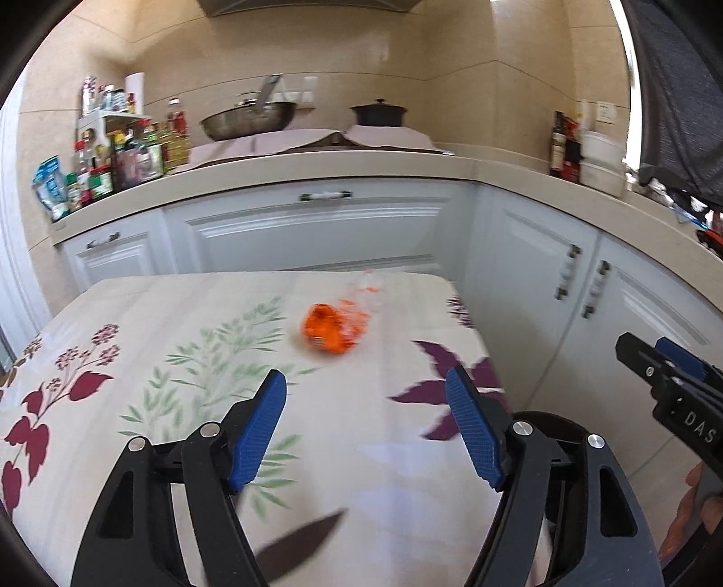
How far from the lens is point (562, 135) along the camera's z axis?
0.60 m

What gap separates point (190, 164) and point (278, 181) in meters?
0.26

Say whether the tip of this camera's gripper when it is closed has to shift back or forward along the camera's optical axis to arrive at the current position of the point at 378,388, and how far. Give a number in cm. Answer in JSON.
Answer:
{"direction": "forward", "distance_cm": 10.0}

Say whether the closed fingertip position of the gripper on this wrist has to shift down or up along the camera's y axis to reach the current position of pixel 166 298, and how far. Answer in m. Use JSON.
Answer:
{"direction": "up", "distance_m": 0.043}

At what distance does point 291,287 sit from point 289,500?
28.7cm

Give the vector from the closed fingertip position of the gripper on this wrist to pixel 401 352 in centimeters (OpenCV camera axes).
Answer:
(3.6, 1.4, 13.9)

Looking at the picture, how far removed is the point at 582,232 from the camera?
1.281ft

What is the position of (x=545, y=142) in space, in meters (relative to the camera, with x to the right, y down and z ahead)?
(0.638, -0.571, 0.705)

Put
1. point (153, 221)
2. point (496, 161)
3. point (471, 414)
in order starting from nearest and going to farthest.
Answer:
point (471, 414) → point (153, 221) → point (496, 161)

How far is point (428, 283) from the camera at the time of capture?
1.287 feet

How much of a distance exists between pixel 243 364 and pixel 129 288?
1.214 feet

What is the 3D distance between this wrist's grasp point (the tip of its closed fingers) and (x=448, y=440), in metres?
0.11

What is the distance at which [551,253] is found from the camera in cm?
48.2

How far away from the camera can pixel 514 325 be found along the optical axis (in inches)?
24.79

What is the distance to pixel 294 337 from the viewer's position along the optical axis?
0.940 feet

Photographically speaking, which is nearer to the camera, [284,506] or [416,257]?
[284,506]

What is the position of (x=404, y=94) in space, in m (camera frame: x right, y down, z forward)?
(0.171, -0.904, 0.943)

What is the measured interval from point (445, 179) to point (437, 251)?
209mm

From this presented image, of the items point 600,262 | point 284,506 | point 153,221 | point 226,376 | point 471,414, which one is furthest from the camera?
point 153,221

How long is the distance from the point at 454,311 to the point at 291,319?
0.20 m

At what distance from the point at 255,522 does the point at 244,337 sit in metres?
0.20

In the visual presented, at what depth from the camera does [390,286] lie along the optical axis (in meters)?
0.39

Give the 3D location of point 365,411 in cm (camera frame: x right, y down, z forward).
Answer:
(0.0, 8.6, 20.9)

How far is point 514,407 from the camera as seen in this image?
2.131 feet

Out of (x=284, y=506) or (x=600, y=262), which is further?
(x=600, y=262)

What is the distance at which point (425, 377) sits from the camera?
9.44 inches
